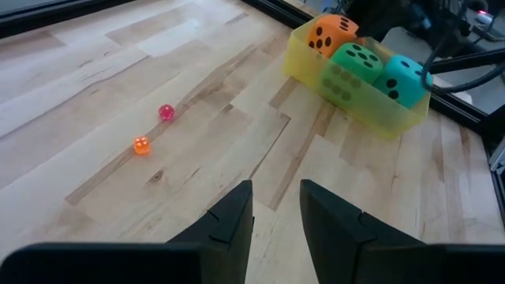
> Measuring horizontal pixel position from the image's left edge, is the teal die at (398, 83) farther from that edge than the orange-red die at (140, 142)?
(A) no (B) yes
B
> From this camera angle, which side of the orange-red die at (140, 142) should you avoid searching to find the teal die at (398, 83): right or left?
(A) right (B) left
B
> Is less or more of the yellow bin at (390, 118) found on the photo's right half than on its left half?
(A) more (B) less
A
> If an ultrasonic sensor beside the lens pinged both, which echo would return last: the orange-red die at (140, 142) or the teal die at (398, 83)?
(A) the teal die (B) the orange-red die
A
> A gripper starting at the camera moves straight at a fixed speed. Which of the teal die at (398, 83) or the orange-red die at (140, 142) takes more time to reach?
(A) the orange-red die (B) the teal die
B
> If someone accidentally deleted half the image and the part of the yellow bin at (390, 118) vanished, which half went, left or right?
(A) right (B) left
A
